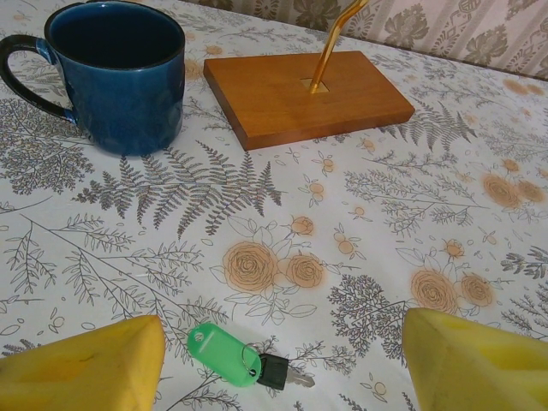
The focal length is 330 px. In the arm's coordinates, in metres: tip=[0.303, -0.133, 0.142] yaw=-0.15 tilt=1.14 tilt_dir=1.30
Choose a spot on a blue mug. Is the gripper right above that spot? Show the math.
Blue mug: pixel (116, 51)
Where the gripper would land: (228, 400)
Error right in the picture ≈ -0.118 m
Error up in the picture ≈ 0.234 m
Picture right, in the arm's axes = (cos(yaw), sin(yaw)) = (cos(-0.15), sin(-0.15)) = (0.989, -0.149)
Picture up, in the arm's axes = (-sin(yaw), cos(yaw)) = (0.149, 0.989)
Move = error right · picture right + error up · picture up = -0.118 · (0.989, -0.149) + 0.234 · (0.149, 0.989) = (-0.082, 0.249) m
Goal = tip + move = (0.303, -0.133) + (-0.082, 0.249) = (0.221, 0.116) m
Distance to move = √((-0.082)² + 0.249²) = 0.262 m
Lined up (within 0.02 m)? 0.262 ≥ 0.02, so no
